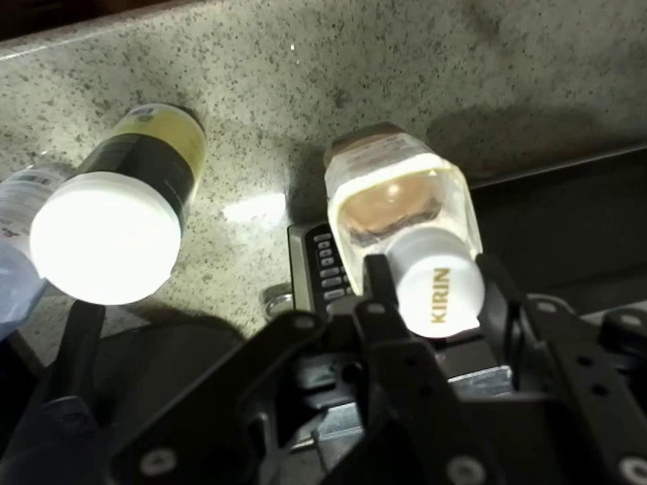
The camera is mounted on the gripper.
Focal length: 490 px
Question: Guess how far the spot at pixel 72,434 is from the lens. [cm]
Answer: 46.0 cm.

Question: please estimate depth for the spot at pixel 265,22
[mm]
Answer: 454 mm.

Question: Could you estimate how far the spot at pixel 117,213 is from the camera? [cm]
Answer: 31.2 cm.

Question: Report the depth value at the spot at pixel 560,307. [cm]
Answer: 12.6 cm.

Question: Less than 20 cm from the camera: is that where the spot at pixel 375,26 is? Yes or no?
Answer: No.

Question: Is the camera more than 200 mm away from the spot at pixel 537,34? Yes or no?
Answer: Yes.

